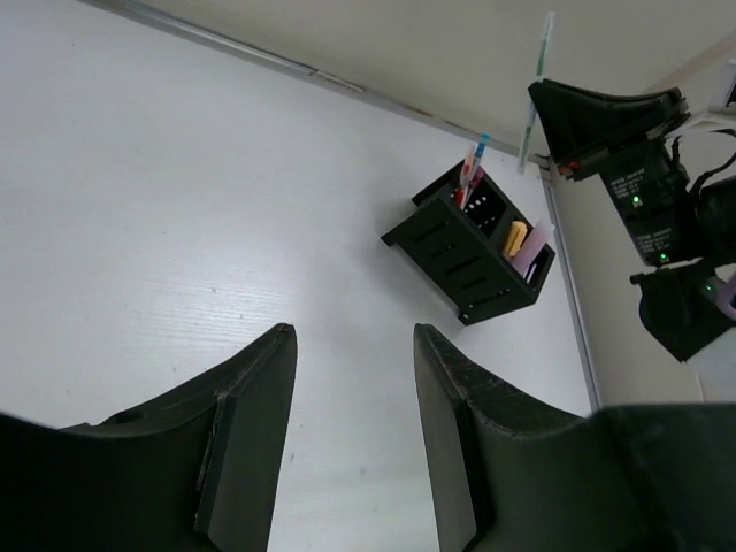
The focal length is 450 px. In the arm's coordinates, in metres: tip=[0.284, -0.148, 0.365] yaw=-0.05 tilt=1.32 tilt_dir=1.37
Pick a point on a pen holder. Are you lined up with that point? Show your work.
Pen holder: at (453, 242)
Where the gripper would land if lowered vertically: (172, 420)
Gap right in the image ≈ 0.284 m
Gap up in the image ≈ 0.223 m
Image right, in the arm's axes = (cos(yaw), sin(yaw)) = (cos(-0.05), sin(-0.05)) = (0.999, -0.050)
Image up, in the arm's axes = (-sin(yaw), cos(yaw)) = (0.050, 0.999)
Move = gap right * image right + gap up * image up = 0.284 * (0.999, -0.050) + 0.223 * (0.050, 0.999) = (0.295, 0.209) m
Target = tip + move = (0.284, -0.148) + (0.295, 0.209) = (0.579, 0.061) m
Length of the move = sqrt(0.295^2 + 0.209^2) = 0.362 m
Lined up (within 0.02 m)? 0.362 >= 0.02, so no
